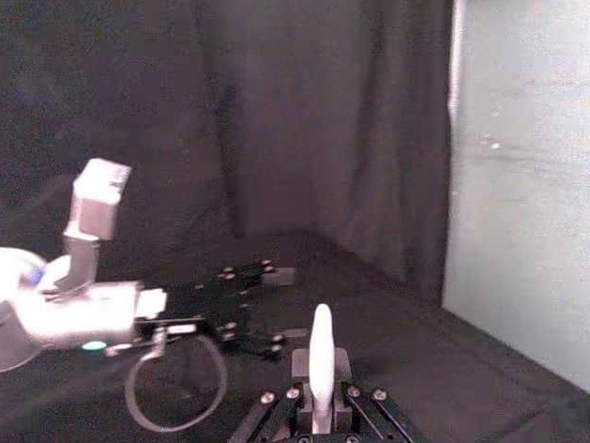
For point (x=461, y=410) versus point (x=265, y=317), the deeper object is point (x=265, y=317).
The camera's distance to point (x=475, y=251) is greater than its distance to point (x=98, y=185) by 57.5 centimetres.
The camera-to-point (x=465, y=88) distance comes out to 75.2 centimetres.
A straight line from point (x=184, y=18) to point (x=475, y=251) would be 74.6 centimetres long.
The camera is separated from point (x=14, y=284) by 30.7 centimetres.
